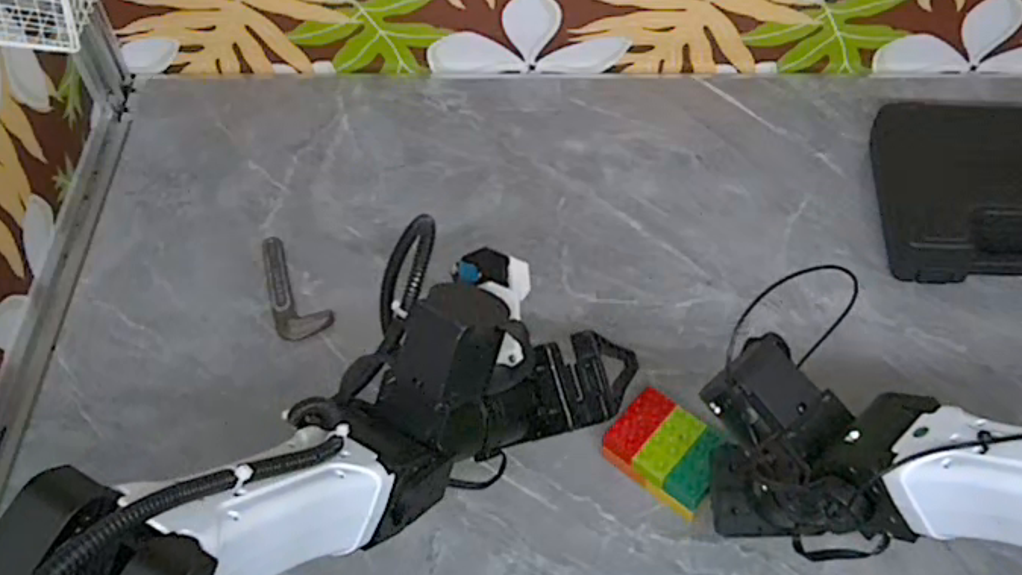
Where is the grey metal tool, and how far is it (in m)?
(291, 325), 1.026 m
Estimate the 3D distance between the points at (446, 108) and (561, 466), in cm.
43.8
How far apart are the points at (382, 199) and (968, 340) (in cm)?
58.7
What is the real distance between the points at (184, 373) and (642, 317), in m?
0.422
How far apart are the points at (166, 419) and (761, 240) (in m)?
0.579
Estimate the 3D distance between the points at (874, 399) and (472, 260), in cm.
31.1
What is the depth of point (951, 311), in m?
1.052
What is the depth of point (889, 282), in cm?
107.2
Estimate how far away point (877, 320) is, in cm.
104.5
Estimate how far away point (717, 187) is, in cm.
114.6
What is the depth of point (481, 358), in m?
0.719
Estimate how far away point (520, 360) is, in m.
0.756
